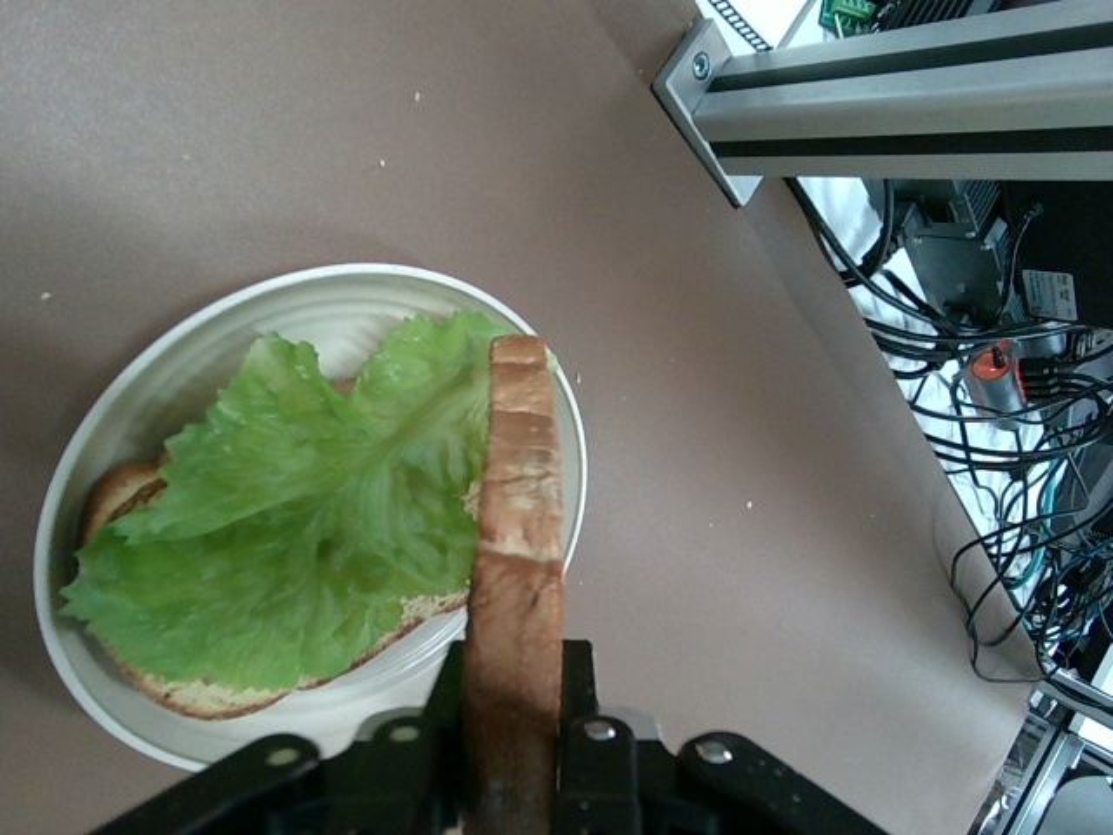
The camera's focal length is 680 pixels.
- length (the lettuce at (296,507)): 15.5 centimeters
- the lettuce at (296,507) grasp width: 9.1 centimeters
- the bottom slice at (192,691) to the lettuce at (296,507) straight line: 7.9 centimeters
